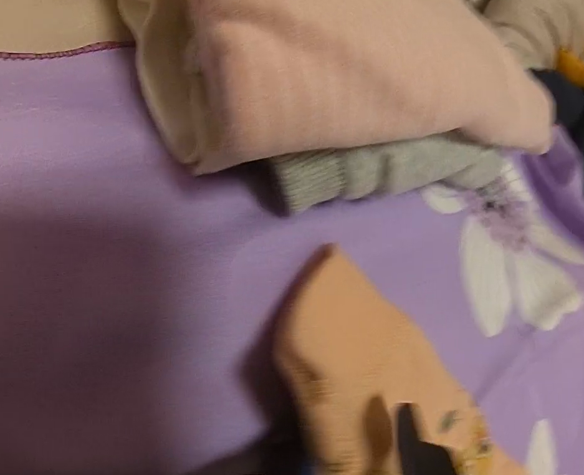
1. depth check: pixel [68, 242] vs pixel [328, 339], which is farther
pixel [328, 339]
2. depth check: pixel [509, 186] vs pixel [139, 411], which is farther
pixel [509, 186]
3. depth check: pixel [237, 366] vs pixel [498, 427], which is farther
pixel [498, 427]
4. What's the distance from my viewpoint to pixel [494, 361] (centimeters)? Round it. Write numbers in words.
eighteen centimetres
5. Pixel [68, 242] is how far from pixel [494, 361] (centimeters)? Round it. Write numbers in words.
twenty-one centimetres
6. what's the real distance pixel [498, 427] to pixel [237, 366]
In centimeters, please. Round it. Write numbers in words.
sixteen centimetres
